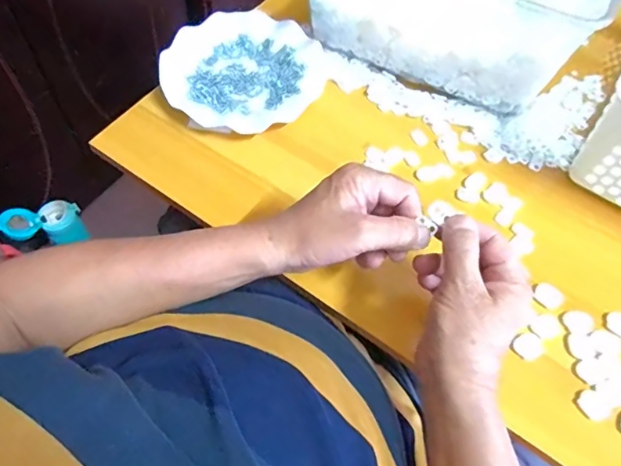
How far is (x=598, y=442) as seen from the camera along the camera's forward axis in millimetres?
400

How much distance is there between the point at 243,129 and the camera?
53.4 centimetres

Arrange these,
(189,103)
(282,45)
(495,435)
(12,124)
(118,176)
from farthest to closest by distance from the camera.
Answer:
(118,176) → (12,124) → (282,45) → (189,103) → (495,435)

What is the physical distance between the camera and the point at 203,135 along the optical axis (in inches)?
20.92

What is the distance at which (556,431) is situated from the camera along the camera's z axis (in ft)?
1.334

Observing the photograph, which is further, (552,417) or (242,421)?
(552,417)

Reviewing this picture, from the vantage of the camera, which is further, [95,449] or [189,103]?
[189,103]

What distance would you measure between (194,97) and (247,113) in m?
0.060

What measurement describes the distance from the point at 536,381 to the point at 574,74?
0.381m

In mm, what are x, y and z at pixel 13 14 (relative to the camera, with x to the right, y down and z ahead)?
(-468, -344, 742)

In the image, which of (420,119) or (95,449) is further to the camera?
(420,119)

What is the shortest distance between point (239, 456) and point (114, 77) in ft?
2.947

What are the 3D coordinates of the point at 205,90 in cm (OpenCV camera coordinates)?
(-12.0, -16.1, 55.0)

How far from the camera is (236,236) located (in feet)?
1.221

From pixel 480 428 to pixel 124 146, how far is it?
42.4 cm

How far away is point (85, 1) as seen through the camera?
2.683 feet

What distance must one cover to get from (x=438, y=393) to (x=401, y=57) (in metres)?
0.380

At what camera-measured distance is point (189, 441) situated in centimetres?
23.4

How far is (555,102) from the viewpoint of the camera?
589mm

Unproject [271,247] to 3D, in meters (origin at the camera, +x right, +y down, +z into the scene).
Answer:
(-0.030, 0.011, 0.365)

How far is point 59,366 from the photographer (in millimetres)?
235

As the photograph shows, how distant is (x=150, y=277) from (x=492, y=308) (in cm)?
24.3

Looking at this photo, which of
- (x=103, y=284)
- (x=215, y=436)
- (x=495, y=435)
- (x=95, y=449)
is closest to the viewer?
(x=95, y=449)
